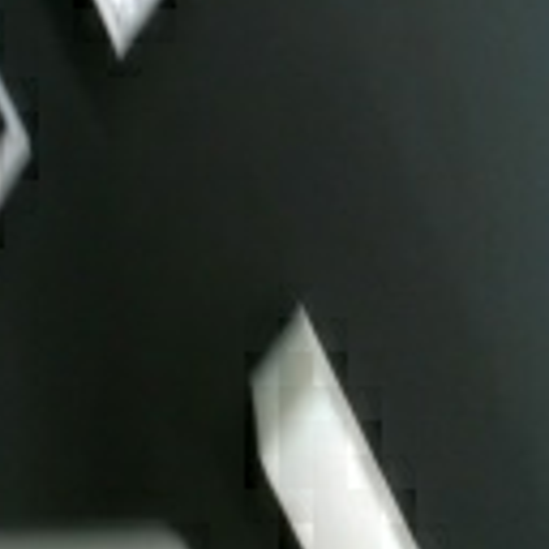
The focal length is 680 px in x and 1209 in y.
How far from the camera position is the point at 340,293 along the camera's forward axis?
0.671ft

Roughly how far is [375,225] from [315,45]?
0.035 metres

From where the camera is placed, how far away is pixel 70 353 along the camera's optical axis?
199 mm

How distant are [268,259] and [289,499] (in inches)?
1.65

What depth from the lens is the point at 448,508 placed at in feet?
0.720

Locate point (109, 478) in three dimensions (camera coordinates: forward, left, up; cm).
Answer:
(20.6, 5.1, -3.6)

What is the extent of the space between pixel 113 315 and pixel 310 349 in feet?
0.193

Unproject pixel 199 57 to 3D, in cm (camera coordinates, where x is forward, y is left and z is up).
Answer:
(19.0, 2.1, 3.4)

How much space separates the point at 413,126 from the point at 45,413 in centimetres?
11.9

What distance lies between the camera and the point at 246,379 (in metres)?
0.206

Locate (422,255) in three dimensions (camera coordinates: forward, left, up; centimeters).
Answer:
(20.5, -4.4, 0.3)

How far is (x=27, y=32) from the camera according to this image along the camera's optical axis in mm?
183

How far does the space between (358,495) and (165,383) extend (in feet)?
0.200

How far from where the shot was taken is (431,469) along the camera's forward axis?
217 mm

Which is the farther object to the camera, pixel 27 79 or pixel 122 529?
pixel 122 529

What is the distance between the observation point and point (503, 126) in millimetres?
202

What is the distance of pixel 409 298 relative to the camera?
8.15 inches

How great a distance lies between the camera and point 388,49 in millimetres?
195
